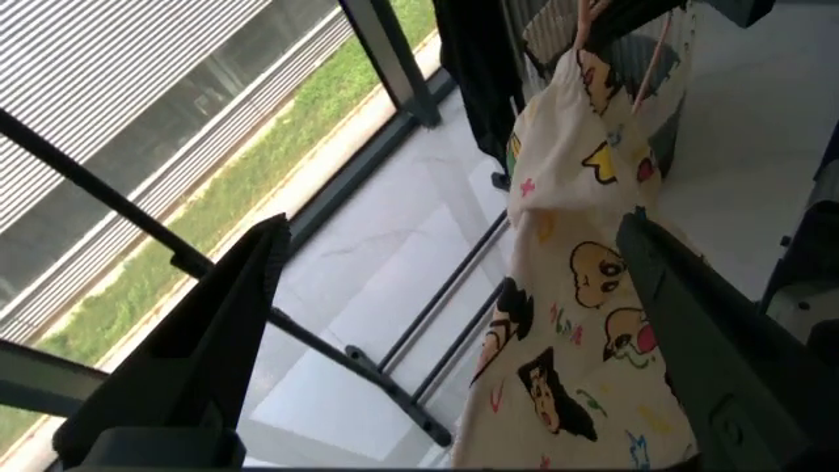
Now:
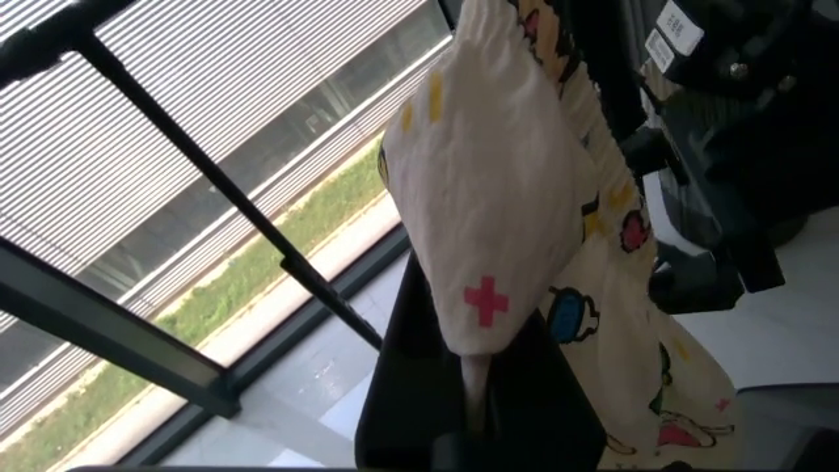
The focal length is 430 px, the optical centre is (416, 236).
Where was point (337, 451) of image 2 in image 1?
[272, 443]
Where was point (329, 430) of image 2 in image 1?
[261, 424]
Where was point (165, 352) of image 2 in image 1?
[58, 374]
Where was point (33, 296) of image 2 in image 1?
out of view
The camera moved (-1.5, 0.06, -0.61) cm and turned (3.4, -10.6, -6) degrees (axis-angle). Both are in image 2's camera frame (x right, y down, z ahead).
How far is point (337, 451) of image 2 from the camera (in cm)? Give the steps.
Same point in image 1: (272, 443)
Lens distortion: small
With the camera's turn undone = (272, 443) rotated by (-3.4, 10.6, 6) degrees = (332, 452)
Shift in x = 332 - 337 = -5 px, too small to triangulate
Depth by eye ~ 105.1 cm
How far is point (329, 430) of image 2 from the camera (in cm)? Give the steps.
Same point in image 1: (261, 424)
Lens distortion: small
With the camera's turn undone = (261, 424) rotated by (-3.4, 10.6, 6) degrees = (324, 432)
Shift in x = 324 - 329 = -5 px, too small to triangulate
Depth by eye ~ 109.7 cm
